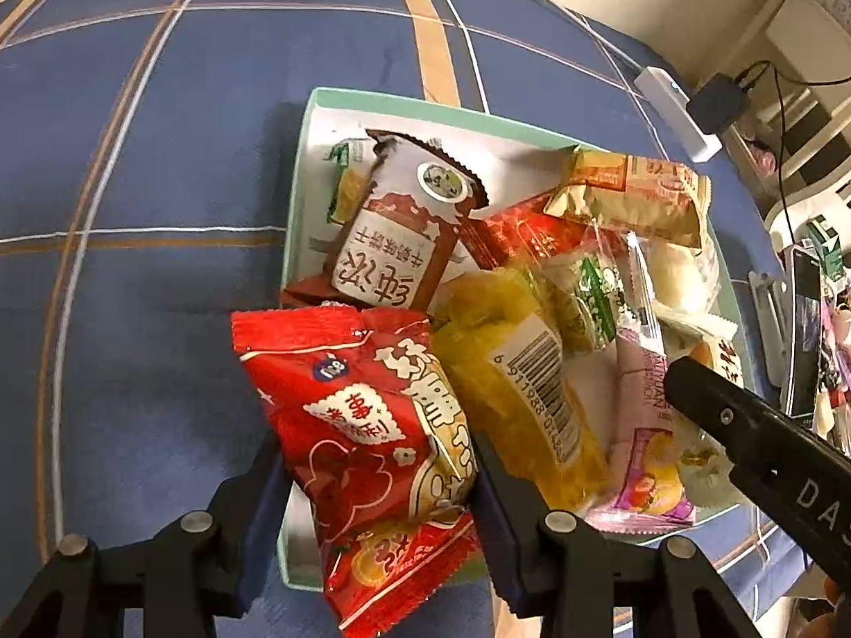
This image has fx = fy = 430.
Input: What's the camera's distance to the yellow packet @ (521, 405), in inches? Roughly is fine. Format: JSON
Output: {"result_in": 5}
Input: Range to the brown-and-white packet @ (403, 245), in inches? Roughly is fine. Format: JSON
Output: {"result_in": 6}
Input: For a two-finger grasp, how wide is the red snack bag, in inches? Roughly is fine. Format: JSON
Output: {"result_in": 2}
Input: Which one is more distant from the lens: the teal-rimmed tray or the red snack bag? Format: JSON
Output: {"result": "teal-rimmed tray"}
Input: dist the yellow packet @ (521, 405) to the teal-rimmed tray @ (299, 190), in inches? Roughly is fine. Format: JSON
Output: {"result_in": 5}
